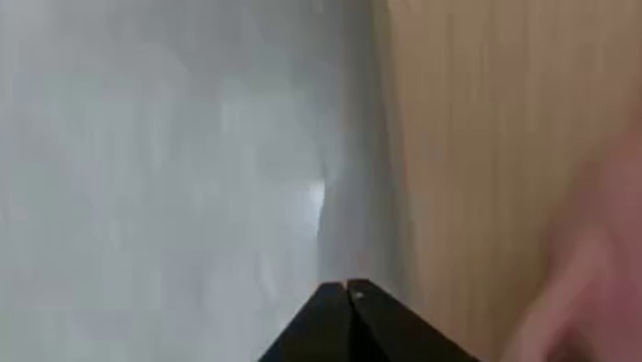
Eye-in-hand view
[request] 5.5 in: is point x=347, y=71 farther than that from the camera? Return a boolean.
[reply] True
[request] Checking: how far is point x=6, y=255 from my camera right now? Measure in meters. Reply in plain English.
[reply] Seen from the camera, point x=6, y=255 lies at a depth of 0.184 m.
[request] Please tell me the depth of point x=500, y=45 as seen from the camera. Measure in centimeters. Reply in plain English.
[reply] The distance from the camera to point x=500, y=45 is 13.1 cm.
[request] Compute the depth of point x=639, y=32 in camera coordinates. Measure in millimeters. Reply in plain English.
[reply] From the lens, point x=639, y=32 is about 133 mm away.
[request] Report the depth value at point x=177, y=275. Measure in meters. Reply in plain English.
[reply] From the lens, point x=177, y=275 is about 0.198 m away.
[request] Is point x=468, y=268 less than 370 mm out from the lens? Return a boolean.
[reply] True
